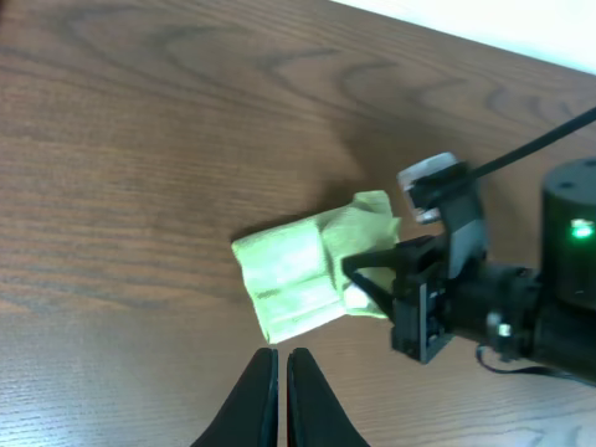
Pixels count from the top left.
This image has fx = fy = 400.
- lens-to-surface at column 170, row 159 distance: 37.4 cm
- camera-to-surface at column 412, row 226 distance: 48.2 cm
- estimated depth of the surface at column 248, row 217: 39.8 cm
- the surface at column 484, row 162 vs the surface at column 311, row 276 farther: the surface at column 484, row 162
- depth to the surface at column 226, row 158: 39.8 cm
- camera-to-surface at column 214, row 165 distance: 39.1 cm
